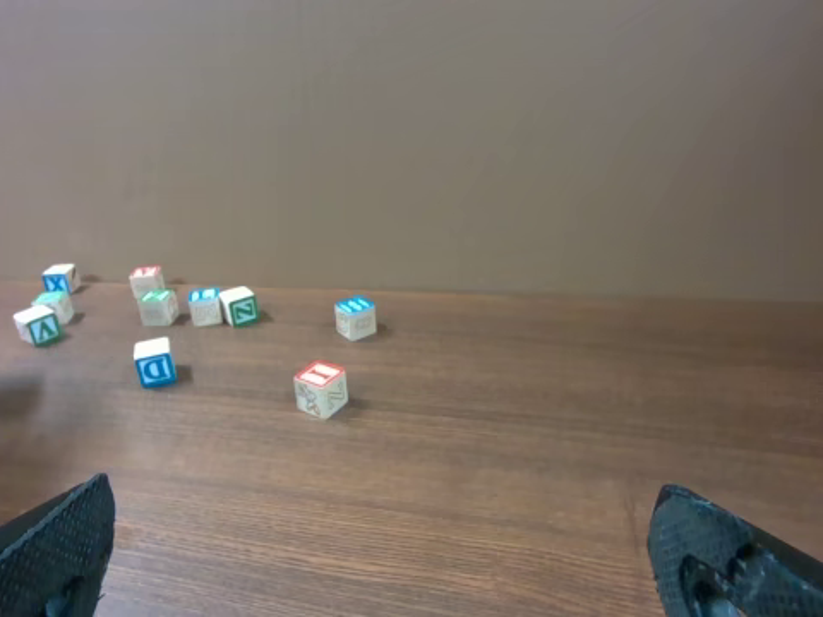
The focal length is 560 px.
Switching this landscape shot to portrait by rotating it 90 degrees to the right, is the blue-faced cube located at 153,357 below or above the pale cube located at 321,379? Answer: Above
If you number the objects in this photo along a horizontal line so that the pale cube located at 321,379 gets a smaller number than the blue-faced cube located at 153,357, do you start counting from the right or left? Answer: Right
